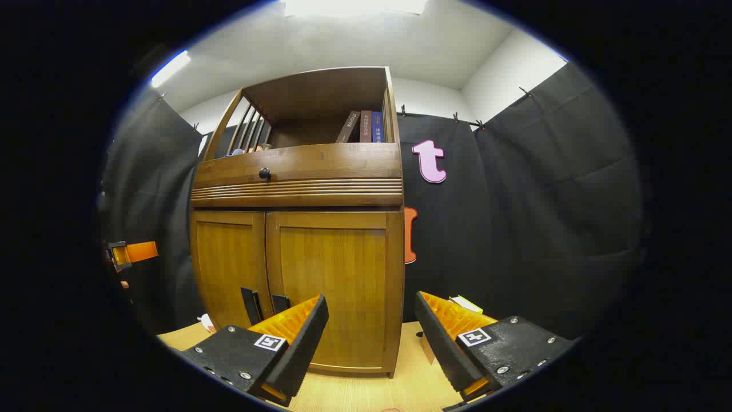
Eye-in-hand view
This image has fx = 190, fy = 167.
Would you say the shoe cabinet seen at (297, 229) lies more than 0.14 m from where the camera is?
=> Yep
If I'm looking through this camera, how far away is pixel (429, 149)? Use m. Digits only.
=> 0.981
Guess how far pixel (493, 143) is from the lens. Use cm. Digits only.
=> 92.4
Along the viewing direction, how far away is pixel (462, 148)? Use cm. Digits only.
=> 99.5
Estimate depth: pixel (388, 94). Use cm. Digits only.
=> 45.8
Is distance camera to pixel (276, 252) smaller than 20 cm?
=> Nope
